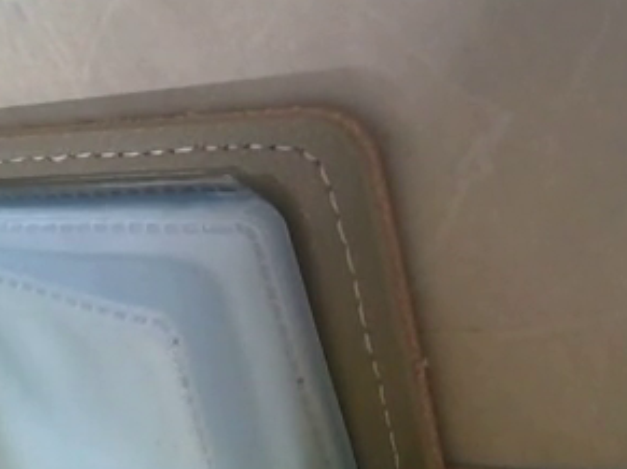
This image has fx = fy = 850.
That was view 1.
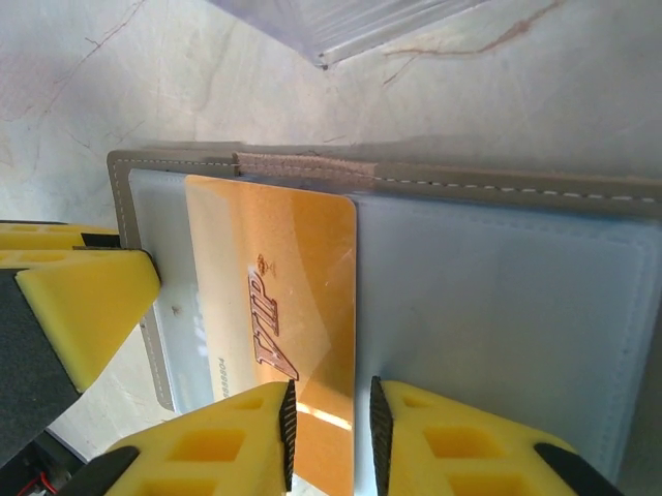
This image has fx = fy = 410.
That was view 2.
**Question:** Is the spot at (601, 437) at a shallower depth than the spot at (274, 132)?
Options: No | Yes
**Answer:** Yes

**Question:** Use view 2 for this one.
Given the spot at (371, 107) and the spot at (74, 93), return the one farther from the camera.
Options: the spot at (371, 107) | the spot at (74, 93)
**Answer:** the spot at (74, 93)

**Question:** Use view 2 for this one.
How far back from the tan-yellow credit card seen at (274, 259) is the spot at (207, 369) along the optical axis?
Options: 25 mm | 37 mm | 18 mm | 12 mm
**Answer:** 37 mm

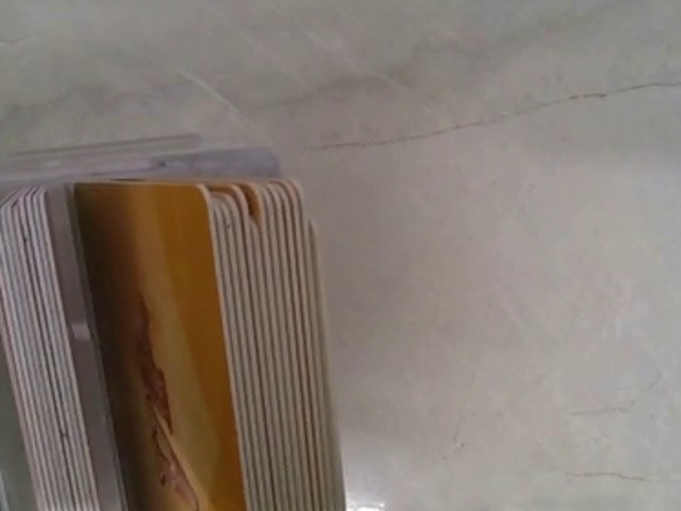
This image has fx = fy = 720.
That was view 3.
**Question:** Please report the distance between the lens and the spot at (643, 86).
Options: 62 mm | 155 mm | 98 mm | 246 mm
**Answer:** 155 mm

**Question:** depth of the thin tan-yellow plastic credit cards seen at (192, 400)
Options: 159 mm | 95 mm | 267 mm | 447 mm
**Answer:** 95 mm

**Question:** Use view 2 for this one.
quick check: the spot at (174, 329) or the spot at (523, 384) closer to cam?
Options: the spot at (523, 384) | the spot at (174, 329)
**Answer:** the spot at (523, 384)

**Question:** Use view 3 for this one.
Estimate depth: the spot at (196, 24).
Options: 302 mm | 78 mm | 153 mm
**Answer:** 153 mm

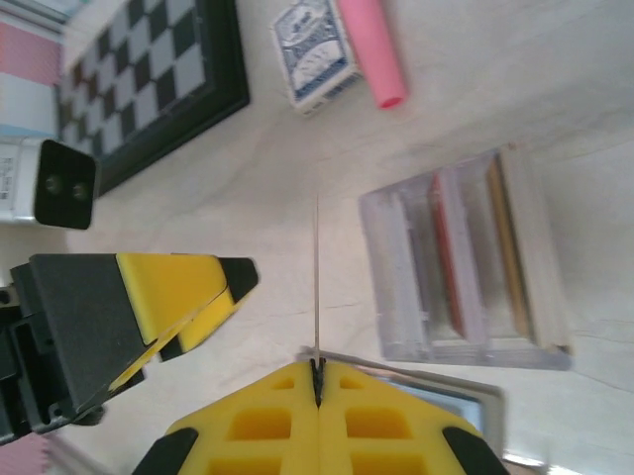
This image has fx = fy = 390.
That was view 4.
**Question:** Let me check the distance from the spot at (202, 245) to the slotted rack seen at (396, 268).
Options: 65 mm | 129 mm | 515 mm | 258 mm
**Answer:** 258 mm

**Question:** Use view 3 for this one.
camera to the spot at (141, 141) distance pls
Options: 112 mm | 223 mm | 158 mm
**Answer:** 158 mm

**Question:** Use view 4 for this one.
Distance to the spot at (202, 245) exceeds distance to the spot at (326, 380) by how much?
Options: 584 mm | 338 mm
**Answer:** 338 mm

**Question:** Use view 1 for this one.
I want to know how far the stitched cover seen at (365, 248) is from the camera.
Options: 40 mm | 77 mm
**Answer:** 77 mm

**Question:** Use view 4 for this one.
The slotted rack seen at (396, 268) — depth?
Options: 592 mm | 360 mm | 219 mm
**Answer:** 219 mm

